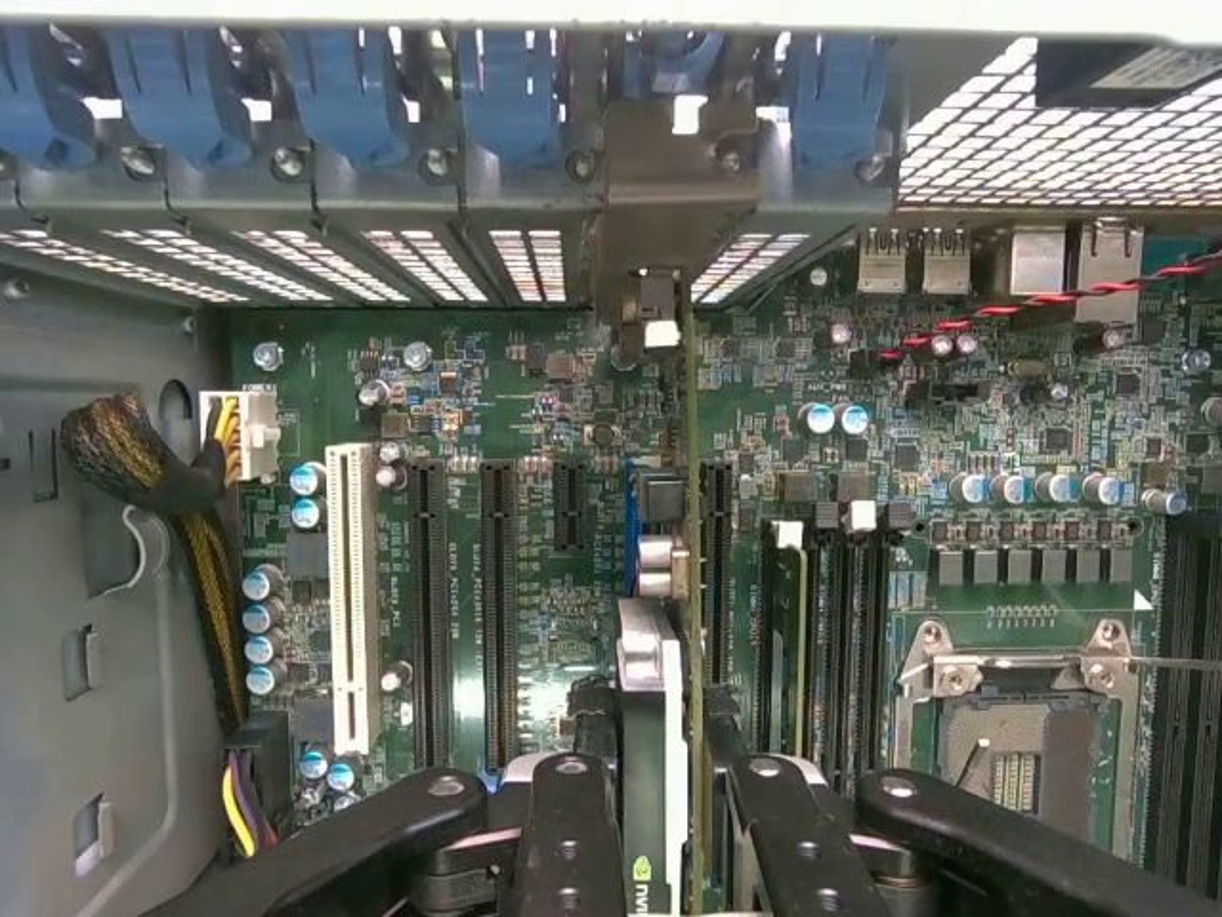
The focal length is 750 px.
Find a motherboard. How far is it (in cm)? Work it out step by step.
Position in the image: (936, 524)
Edges: (242, 521), (1163, 561)
Span in pixels = √((1163 - 242)² + (561 - 521)²) = 922 px
Real span ≈ 27.4 cm
Depth = focal length · real span / span in pixels = 750 · 27.4 / 922 = 22.3 cm
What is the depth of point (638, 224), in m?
0.111
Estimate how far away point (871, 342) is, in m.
0.217
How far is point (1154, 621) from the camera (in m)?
0.228
